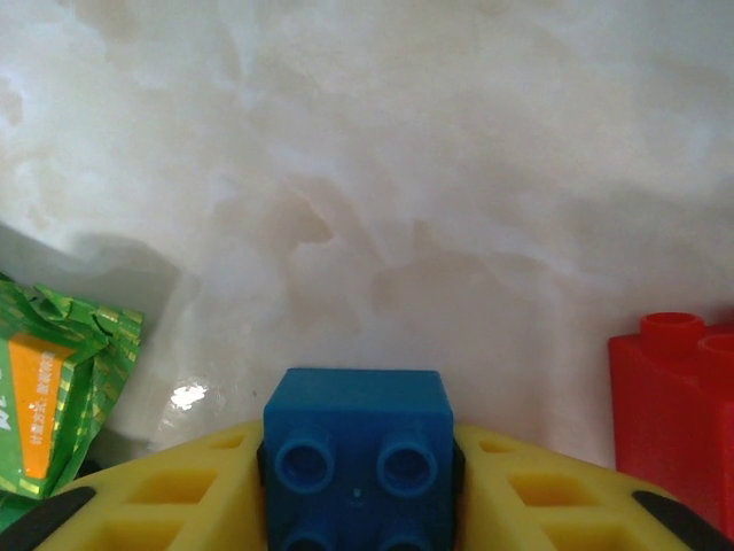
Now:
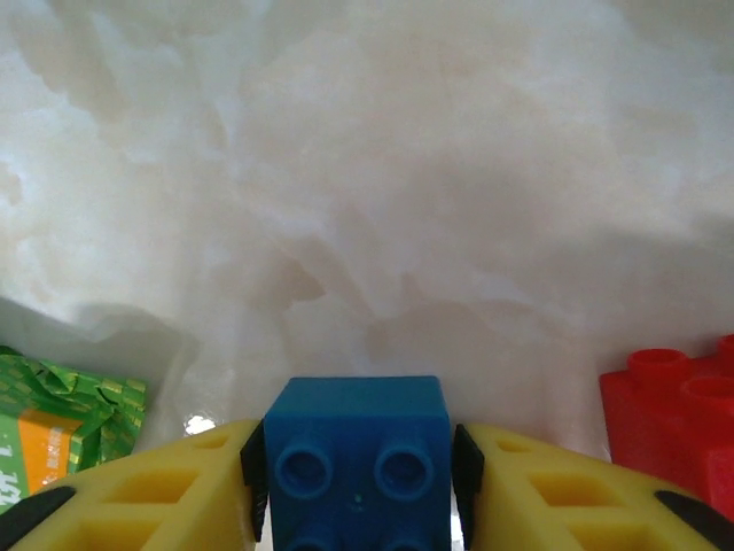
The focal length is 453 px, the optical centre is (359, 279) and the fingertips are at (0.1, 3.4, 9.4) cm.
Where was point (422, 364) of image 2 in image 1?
[428, 316]
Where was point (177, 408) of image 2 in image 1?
[173, 346]
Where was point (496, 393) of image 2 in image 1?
[501, 349]
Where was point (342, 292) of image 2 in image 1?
[351, 236]
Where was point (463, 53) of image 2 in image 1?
out of view
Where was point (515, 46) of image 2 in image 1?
out of view
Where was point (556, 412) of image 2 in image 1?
[561, 372]
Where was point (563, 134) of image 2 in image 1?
[592, 84]
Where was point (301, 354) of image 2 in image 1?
[304, 298]
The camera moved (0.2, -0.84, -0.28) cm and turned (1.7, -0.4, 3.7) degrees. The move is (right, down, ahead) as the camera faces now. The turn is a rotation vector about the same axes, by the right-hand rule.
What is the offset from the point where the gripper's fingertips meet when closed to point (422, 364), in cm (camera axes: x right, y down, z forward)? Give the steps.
In image 1: (428, 316)
Lens distortion: small
With the camera's turn undone = (428, 316) rotated by (-1.7, 0.4, -3.7) degrees = (434, 325)
Disparity in y = 325 - 364 = -39 px
Pixels from centre = 325 - 279 = 46 px
Depth = (focal length * move down - pixels from centre * move ahead) / disparity = (453 * (-0.84) - 46 * (-0.28)) / (-39) = (-380.52 - (-12.88)) / (-39) = -367.64 / (-39) = 9.4 cm
Right of the camera = (x - centre x) * depth / focal length = (422 - 359) * 9.4 / 453 = 1.3 cm
Down from the camera = (y - centre y) * depth / focal length = (364 - 279) * 9.4 / 453 = 1.8 cm
Offset = (right, down, depth) - fingertips = (1.3, 1.8, 9.4) - (0.1, 3.4, 9.4) = (1.2, -1.6, 0.0) cm
Between the fingers? maybe
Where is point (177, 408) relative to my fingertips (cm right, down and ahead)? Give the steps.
In image 1: (173, 346)
Lens distortion: small
With the camera's turn undone = (173, 346) rotated by (-1.7, 0.4, -3.7) degrees = (181, 371)
Disparity in y = 371 - 408 = -37 px
Pixels from centre = 371 - 279 = 92 px
Depth = (focal length * move down - pixels from centre * move ahead) / disparity = (453 * (-0.84) - 92 * (-0.28)) / (-37) = (-380.52 - (-25.76)) / (-37) = -354.76 / (-37) = 9.6 cm
Right of the camera = (x - centre x) * depth / focal length = (177 - 359) * 9.6 / 453 = -3.9 cm
Down from the camera = (y - centre y) * depth / focal length = (408 - 279) * 9.6 / 453 = 2.7 cm
Offset = (right, down, depth) - fingertips = (-3.9, 2.7, 9.6) - (0.1, 3.4, 9.4) = (-4.0, -0.7, 0.2) cm
Between the fingers? maybe
